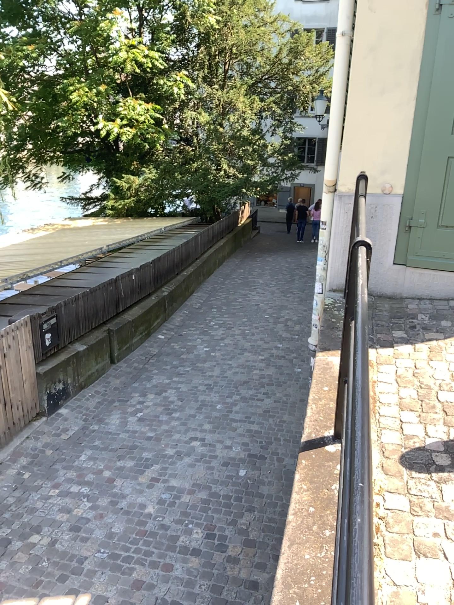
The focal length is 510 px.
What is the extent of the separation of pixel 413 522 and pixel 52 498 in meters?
3.55

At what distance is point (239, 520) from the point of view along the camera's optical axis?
4203 millimetres

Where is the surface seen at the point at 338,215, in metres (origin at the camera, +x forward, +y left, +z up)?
(4.00, -0.87, 0.68)

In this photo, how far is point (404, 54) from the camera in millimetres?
3443

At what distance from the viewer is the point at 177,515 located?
4266 millimetres

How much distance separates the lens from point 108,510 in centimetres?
432

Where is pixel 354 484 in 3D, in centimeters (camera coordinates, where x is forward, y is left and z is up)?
(83, -21, -30)

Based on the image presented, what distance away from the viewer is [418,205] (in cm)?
366

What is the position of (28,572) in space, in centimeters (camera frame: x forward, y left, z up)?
(366, 144, -196)

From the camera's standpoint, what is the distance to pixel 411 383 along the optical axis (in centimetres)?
276

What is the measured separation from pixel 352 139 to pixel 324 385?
2037 millimetres

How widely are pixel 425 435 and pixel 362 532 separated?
6.13 ft

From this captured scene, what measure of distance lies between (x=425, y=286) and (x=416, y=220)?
498mm

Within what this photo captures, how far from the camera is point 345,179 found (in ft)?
12.5

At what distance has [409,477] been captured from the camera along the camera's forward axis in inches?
83.0

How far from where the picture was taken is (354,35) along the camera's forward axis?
3.50m

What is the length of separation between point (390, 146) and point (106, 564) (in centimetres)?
368

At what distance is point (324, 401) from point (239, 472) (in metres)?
2.69
